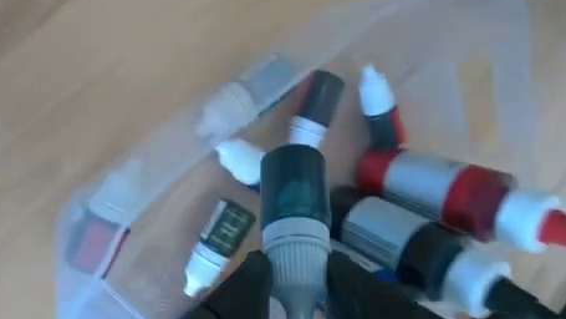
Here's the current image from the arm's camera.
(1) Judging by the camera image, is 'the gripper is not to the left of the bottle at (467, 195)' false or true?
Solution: false
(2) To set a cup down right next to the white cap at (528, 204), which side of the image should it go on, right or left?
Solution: right
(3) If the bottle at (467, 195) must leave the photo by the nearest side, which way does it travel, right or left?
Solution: right
